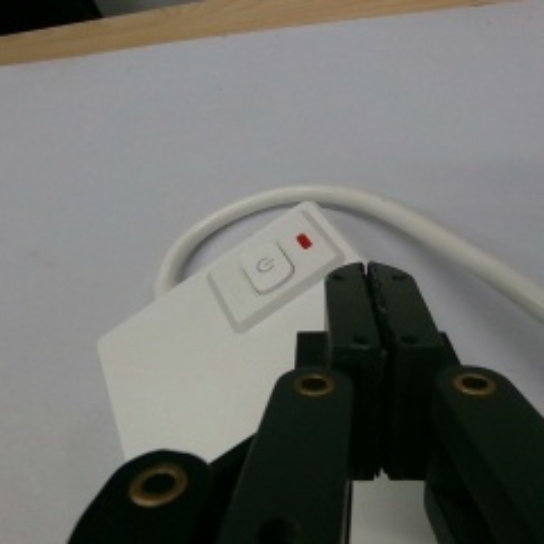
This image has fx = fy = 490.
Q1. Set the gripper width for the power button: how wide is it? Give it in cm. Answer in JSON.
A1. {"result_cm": 1.3}

